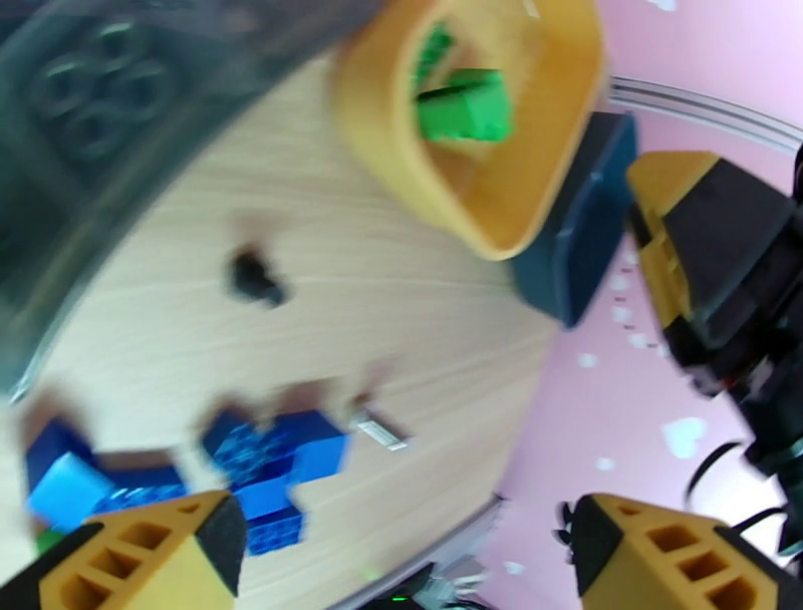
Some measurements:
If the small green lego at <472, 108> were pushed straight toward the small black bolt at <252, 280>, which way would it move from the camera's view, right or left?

left

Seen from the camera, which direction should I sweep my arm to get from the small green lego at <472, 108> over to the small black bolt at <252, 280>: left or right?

left

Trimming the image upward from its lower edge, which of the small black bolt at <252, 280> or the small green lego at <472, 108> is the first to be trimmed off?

the small black bolt

